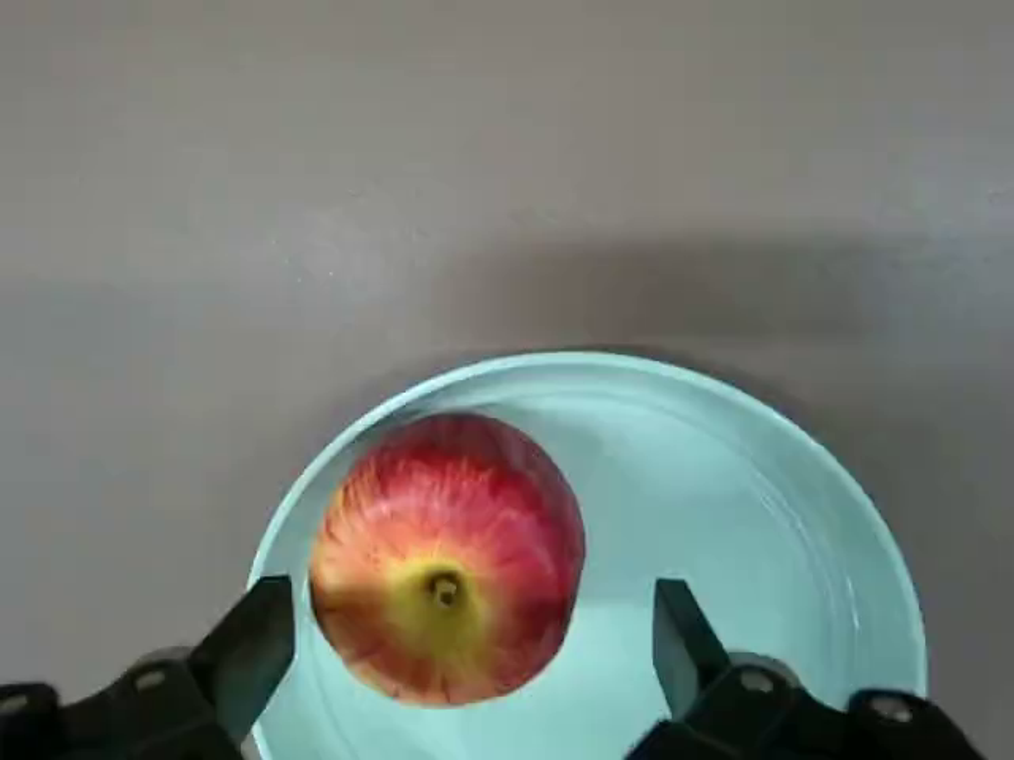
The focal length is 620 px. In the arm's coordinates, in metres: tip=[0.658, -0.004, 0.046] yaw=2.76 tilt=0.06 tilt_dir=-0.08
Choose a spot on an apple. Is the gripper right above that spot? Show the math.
Apple: pixel (449, 554)
Spot straight below the gripper: (477, 587)
Error right in the image ≈ -0.004 m
Error up in the image ≈ 0.016 m
Image right, in the arm's axes = (cos(yaw), sin(yaw)) = (cos(2.76), sin(2.76)) = (-0.928, 0.372)
Image up, in the arm's axes = (-sin(yaw), cos(yaw)) = (-0.372, -0.928)
Move = error right * image right + error up * image up = -0.004 * (-0.928, 0.372) + 0.016 * (-0.372, -0.928) = (-0.002, -0.016) m
Target = tip + move = (0.658, -0.004) + (-0.002, -0.016) = (0.656, -0.020) m
Length of the move = sqrt((-0.002)^2 + (-0.016)^2) = 0.016 m
Lined up (within 0.02 m)? 0.016 < 0.02, so yes
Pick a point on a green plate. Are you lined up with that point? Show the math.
Green plate: pixel (702, 490)
Spot straight below the gripper: (477, 587)
Error right in the image ≈ 0.064 m
Error up in the image ≈ 0.016 m
Image right, in the arm's axes = (cos(yaw), sin(yaw)) = (cos(2.76), sin(2.76)) = (-0.928, 0.372)
Image up, in the arm's axes = (-sin(yaw), cos(yaw)) = (-0.372, -0.928)
Move = error right * image right + error up * image up = 0.064 * (-0.928, 0.372) + 0.016 * (-0.372, -0.928) = (-0.065, 0.009) m
Target = tip + move = (0.658, -0.004) + (-0.065, 0.009) = (0.593, 0.005) m
Length of the move = sqrt((-0.065)^2 + 0.009^2) = 0.066 m
Lined up (within 0.02 m)? 0.066 >= 0.02, so no
